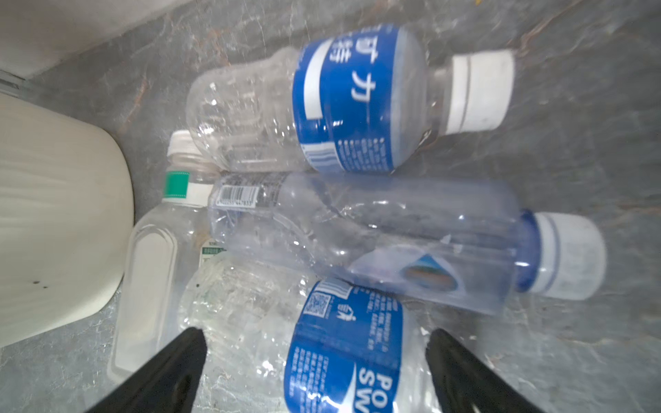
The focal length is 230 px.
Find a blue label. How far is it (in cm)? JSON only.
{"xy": [345, 350], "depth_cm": 9.8}
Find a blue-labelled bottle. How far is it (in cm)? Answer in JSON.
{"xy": [338, 105], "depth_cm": 9.8}
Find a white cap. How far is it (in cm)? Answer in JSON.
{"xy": [483, 72], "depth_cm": 9.2}
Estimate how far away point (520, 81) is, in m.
0.125
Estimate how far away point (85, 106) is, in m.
0.298
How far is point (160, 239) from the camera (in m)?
0.153
